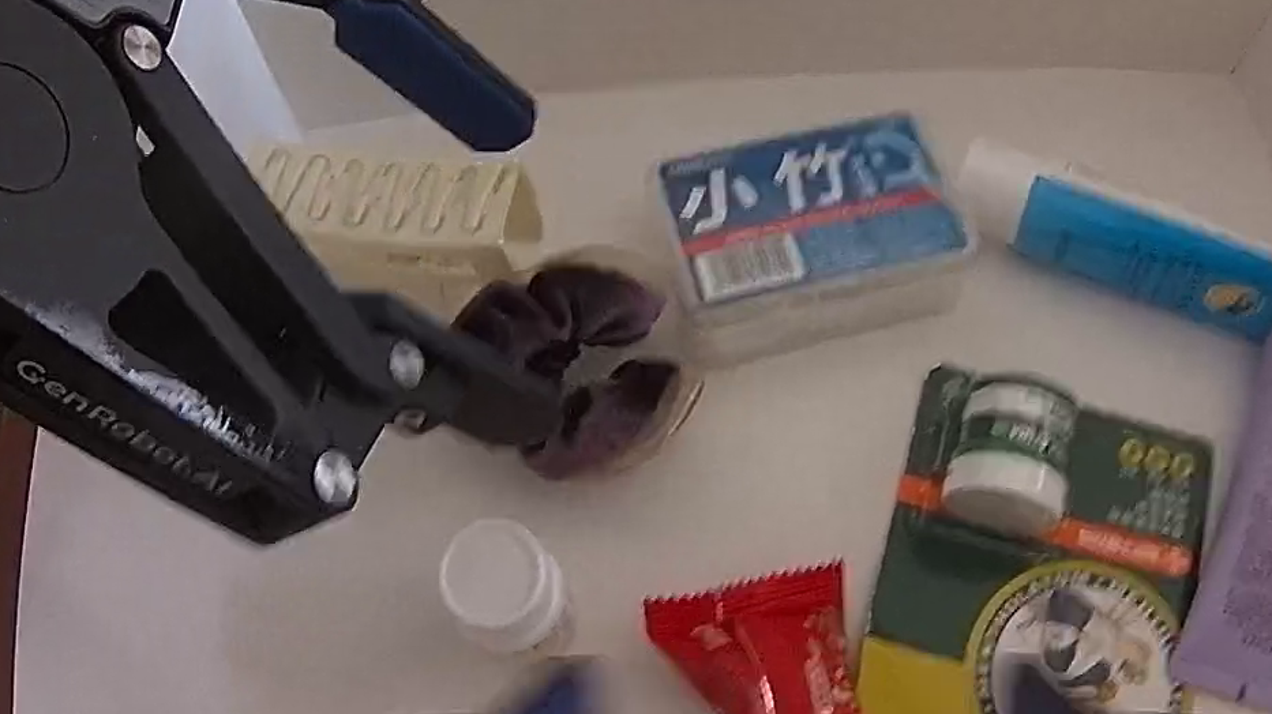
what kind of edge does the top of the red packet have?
It has a zigzag, serrated edge along the top.
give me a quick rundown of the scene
A black gripper reaches in from the left over a pale surface, with its lower jaw at a dark purple scrunchie. Around it are a cream slotted plastic piece, a clear case with a blue label, a blue and white tube, a red packet and a small white-capped bottle. On the right, another small bottle sits on a green and yellow package, next to a purple item at the edge.
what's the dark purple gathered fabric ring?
a scrunchie
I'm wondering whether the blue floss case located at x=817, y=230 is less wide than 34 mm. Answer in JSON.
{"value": false}
